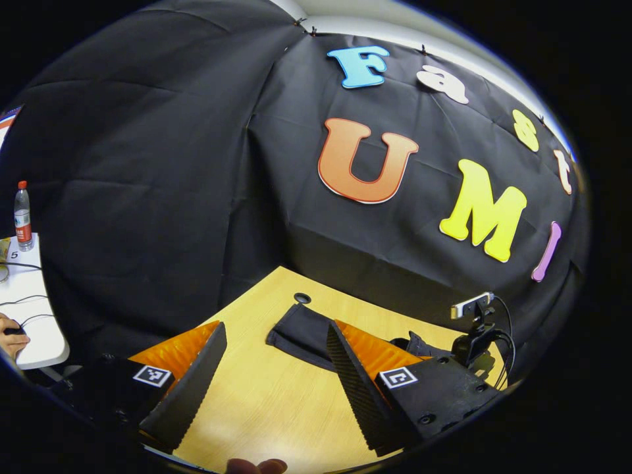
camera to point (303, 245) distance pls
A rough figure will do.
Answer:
The estimated depth of point (303, 245) from the camera is 74 centimeters.
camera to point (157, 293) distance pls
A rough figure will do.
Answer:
The estimated depth of point (157, 293) from the camera is 62 centimeters.
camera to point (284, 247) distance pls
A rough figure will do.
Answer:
The estimated depth of point (284, 247) from the camera is 79 centimeters.
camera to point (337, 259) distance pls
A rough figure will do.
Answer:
The estimated depth of point (337, 259) from the camera is 72 centimeters.
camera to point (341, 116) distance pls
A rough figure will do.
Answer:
The estimated depth of point (341, 116) from the camera is 63 centimeters.
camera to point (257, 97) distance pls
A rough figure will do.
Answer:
The estimated depth of point (257, 97) from the camera is 62 centimeters.
